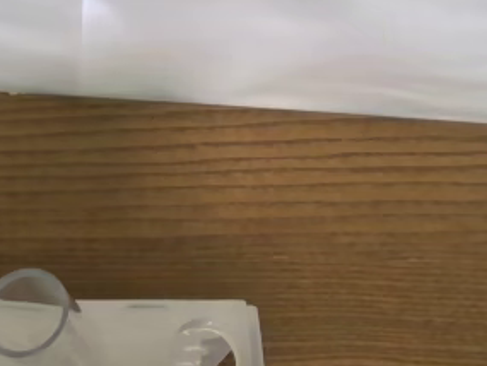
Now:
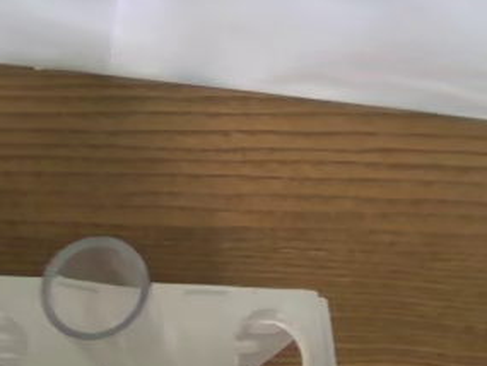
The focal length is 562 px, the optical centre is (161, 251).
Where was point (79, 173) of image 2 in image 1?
[52, 191]
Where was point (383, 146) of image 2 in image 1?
[344, 151]
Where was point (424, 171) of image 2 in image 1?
[384, 174]
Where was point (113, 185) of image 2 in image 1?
[84, 201]
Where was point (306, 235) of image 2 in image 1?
[270, 240]
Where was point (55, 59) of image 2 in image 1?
[27, 84]
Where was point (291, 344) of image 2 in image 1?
[227, 346]
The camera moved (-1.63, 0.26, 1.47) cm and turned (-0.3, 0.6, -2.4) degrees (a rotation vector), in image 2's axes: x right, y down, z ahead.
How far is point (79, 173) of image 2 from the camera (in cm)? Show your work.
In image 1: (52, 191)
Lens distortion: small
Without the rotation = (52, 191) rotated by (0.3, -0.6, 2.4) degrees = (48, 183)
Shift in x = 48 - 79 = -31 px
Pixels from centre = 48 - 161 = -113 px
Depth = (focal length * move right - pixels from centre * move ahead) / shift = (562 * (-1.63) - (-113) * 1.47) / (-31) = (-916.06 - (-166.11)) / (-31) = -749.95 / (-31) = 24.2 cm
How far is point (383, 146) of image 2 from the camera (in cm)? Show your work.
In image 1: (344, 151)
Lens distortion: small
Without the rotation = (344, 151) rotated by (0.3, -0.6, 2.4) degrees = (342, 156)
Shift in x = 342 - 383 = -41 px
Pixels from centre = 342 - 161 = 181 px
Depth = (focal length * move right - pixels from centre * move ahead) / shift = (562 * (-1.63) - 181 * 1.47) / (-41) = (-916.06 - 266.07) / (-41) = -1182.13 / (-41) = 28.8 cm
